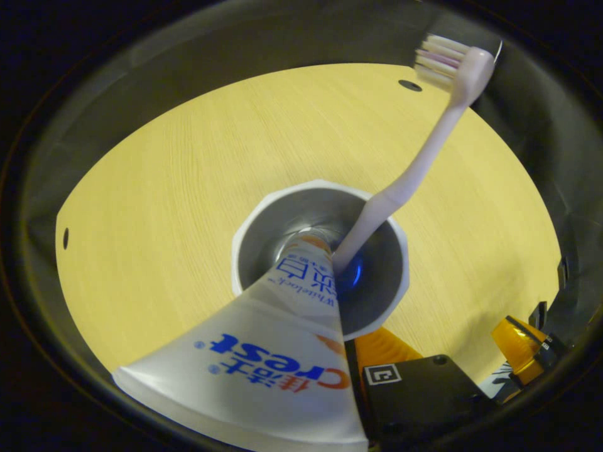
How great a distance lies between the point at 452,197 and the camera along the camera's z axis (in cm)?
20.8

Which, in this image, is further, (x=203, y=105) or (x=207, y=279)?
(x=203, y=105)

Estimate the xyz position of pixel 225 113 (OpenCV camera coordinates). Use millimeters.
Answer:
(-126, -200, 256)

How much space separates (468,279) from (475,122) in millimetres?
370

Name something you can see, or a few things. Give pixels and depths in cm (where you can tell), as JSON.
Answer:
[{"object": "white cup", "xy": [323, 195]}, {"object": "wooden desktop", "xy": [184, 188], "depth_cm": 22.5}, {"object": "toothpaste tube", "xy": [272, 364]}, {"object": "pale toothbrush", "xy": [423, 157]}]

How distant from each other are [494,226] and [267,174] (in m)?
0.335

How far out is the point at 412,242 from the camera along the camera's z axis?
19.9 cm

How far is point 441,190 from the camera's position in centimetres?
21.1

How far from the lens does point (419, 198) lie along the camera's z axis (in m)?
0.210

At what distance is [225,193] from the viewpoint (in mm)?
219

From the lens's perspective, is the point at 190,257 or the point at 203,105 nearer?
the point at 190,257

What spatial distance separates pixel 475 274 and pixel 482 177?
17.7 cm

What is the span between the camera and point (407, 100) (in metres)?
0.255

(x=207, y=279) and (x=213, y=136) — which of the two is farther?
(x=213, y=136)

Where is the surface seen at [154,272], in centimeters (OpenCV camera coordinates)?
(-19.3, 6.6, 20.3)

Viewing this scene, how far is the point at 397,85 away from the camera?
10.61 inches

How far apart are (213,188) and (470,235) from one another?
13.16 inches

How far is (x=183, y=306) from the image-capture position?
189mm
